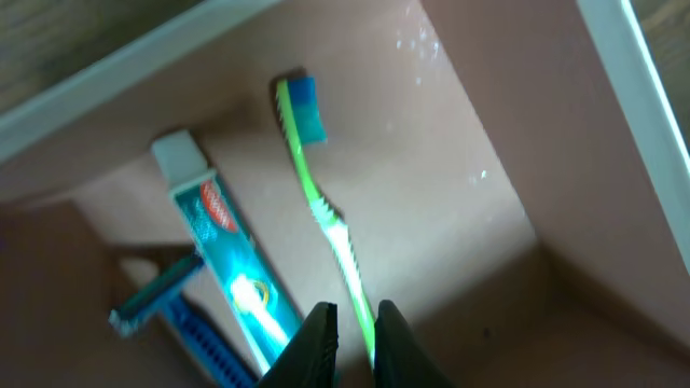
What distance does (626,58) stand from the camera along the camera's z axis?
99 millimetres

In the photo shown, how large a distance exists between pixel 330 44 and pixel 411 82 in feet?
0.144

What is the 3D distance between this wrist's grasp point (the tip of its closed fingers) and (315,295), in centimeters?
9.0

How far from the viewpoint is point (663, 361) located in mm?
145

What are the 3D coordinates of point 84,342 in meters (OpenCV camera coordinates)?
(-0.088, 0.049, 0.116)

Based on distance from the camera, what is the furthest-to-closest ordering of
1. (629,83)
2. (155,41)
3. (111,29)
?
(111,29)
(629,83)
(155,41)

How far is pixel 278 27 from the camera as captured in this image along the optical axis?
0.106 m

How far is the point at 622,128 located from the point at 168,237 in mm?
188

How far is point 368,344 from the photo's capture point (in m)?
0.186

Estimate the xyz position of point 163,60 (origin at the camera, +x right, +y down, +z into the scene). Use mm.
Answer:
(-44, -32, 83)

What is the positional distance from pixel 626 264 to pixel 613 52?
89 mm

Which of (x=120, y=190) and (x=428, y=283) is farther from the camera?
(x=428, y=283)

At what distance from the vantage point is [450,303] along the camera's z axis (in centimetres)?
19.3

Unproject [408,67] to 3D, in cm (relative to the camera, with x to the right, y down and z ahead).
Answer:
(3.0, -6.4, 17.5)

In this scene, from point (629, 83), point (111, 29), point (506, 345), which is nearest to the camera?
point (629, 83)

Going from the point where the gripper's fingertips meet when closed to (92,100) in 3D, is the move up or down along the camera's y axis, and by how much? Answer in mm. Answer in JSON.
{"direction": "up", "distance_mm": 56}

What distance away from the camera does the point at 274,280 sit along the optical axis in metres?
0.166

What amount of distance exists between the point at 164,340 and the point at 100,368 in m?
0.039

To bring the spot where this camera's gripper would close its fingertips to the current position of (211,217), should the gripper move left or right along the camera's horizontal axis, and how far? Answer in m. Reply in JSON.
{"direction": "left", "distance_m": 0.057}

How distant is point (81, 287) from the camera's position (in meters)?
0.129

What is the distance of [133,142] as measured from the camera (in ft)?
0.450

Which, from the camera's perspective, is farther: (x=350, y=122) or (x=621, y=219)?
(x=350, y=122)

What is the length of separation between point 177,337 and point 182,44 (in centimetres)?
13.8

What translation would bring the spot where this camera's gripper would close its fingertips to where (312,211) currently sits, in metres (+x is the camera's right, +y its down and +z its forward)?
(-0.017, -0.025, 0.081)

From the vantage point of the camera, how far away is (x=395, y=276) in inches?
7.35

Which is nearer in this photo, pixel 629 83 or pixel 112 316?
pixel 629 83

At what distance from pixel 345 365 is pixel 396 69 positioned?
6.18 inches
